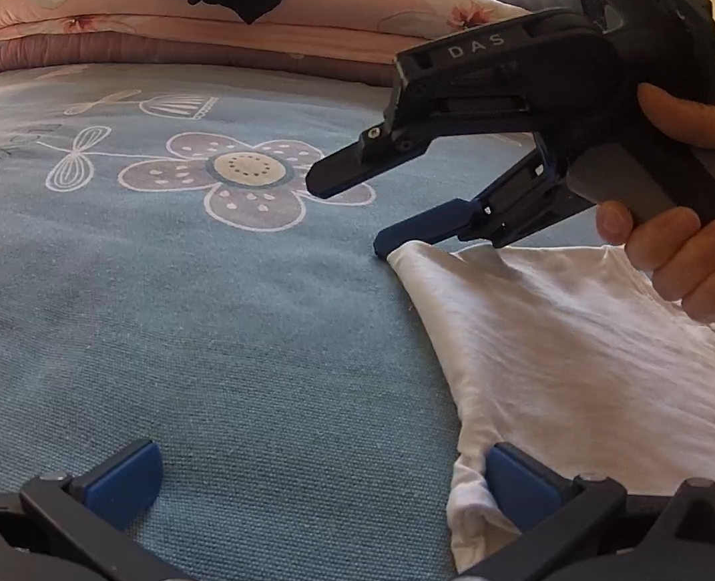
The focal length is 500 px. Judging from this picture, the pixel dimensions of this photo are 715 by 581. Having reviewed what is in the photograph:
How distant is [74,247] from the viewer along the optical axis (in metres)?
0.228

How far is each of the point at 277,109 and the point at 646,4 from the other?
0.399 metres

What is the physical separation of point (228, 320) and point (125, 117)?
32.7 centimetres

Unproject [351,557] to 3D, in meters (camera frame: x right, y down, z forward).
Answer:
(-0.001, 0.073, 0.123)

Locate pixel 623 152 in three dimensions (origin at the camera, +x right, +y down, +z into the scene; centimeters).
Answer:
(10.7, -5.7, 17.5)

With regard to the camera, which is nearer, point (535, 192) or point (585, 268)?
point (535, 192)

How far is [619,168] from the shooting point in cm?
17.7

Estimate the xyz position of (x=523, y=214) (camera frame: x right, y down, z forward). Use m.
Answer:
(0.086, -0.040, 0.247)

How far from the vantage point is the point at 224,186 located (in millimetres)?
317

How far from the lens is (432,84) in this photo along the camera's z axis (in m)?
0.163

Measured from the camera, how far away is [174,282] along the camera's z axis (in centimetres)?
22.0

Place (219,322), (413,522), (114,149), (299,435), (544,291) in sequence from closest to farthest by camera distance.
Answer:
(413,522) < (299,435) < (219,322) < (544,291) < (114,149)

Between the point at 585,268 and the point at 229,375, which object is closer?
the point at 229,375

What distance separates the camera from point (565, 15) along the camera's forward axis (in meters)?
0.152

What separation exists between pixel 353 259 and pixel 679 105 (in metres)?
0.177

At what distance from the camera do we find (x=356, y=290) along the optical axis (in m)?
0.238

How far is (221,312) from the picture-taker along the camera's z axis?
20.6 centimetres

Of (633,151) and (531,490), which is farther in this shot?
(633,151)

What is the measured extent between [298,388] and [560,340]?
12.7 centimetres

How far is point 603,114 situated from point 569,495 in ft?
0.481

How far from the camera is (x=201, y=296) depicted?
21.4 centimetres

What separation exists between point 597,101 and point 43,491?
210mm

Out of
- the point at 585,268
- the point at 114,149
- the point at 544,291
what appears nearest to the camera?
the point at 544,291
